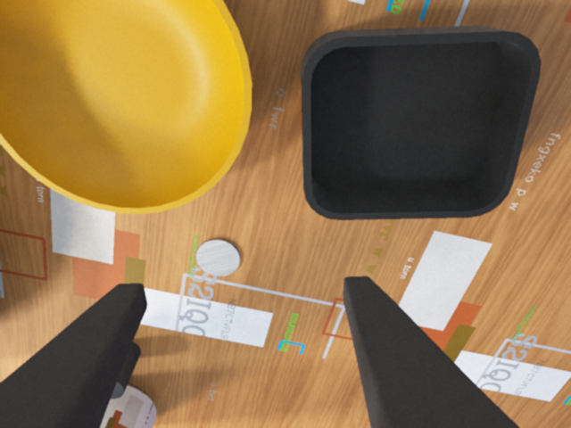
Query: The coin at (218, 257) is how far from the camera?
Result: approximately 23.0 cm
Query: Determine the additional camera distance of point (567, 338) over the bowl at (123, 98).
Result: approximately 6.9 cm
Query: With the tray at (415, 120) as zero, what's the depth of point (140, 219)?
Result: approximately 3.2 cm
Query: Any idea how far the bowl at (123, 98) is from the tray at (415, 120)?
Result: approximately 13.4 cm
